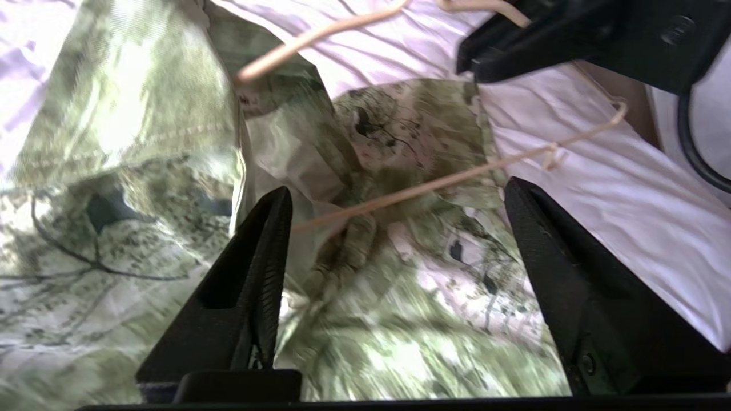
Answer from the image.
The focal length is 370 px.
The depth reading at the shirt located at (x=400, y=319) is 0.351 m.
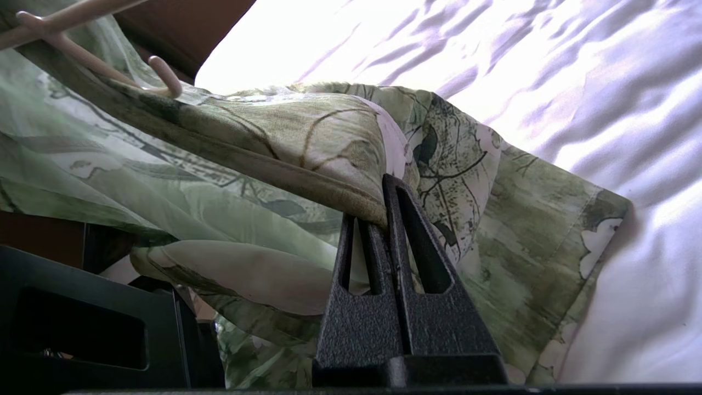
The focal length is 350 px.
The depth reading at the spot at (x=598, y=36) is 0.282 m.
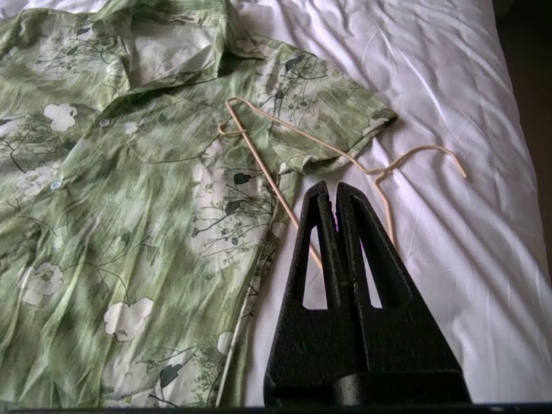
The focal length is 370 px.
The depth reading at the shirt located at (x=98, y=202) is 0.436 m.
